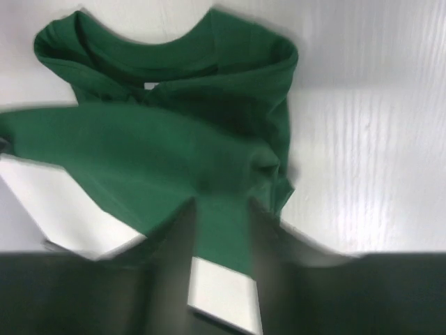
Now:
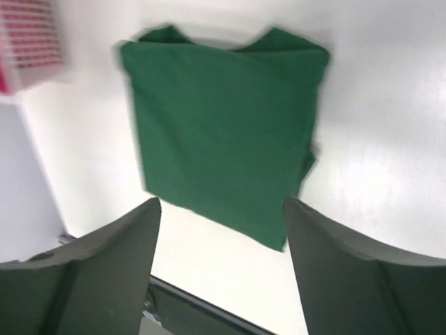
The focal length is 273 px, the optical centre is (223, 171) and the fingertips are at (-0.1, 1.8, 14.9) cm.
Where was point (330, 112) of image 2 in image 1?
[309, 130]
